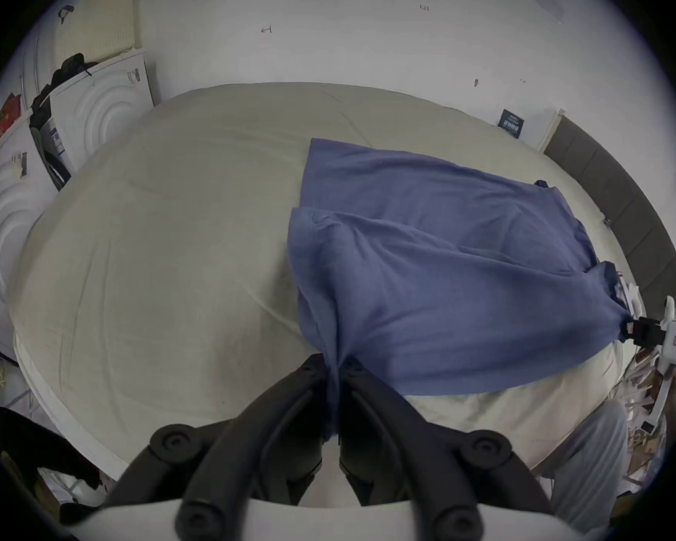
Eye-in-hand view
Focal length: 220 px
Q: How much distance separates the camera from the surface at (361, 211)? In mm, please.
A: ~202 millimetres
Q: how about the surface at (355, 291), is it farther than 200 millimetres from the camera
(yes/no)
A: no
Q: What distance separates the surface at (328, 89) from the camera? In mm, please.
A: ~563 millimetres
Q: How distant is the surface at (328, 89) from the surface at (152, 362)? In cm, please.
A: ~82.8 centimetres
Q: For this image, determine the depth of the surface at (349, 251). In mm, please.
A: ~149 millimetres
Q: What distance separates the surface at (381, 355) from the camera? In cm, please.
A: ~12.7 centimetres
